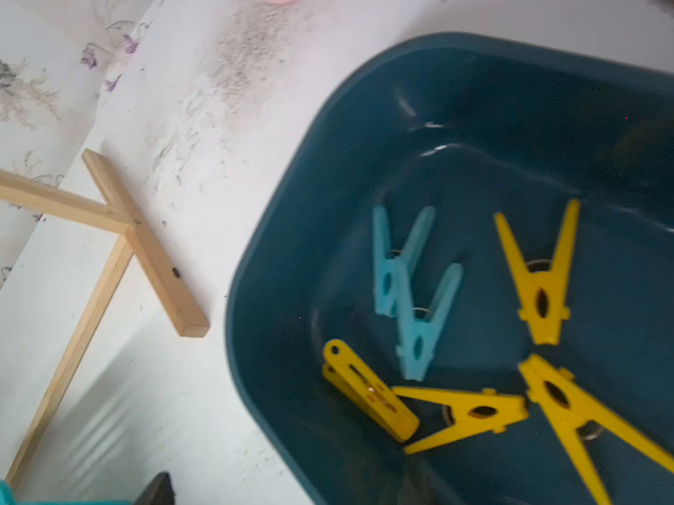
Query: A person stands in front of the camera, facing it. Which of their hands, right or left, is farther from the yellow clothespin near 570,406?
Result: right
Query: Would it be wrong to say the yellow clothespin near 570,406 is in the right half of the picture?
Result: no
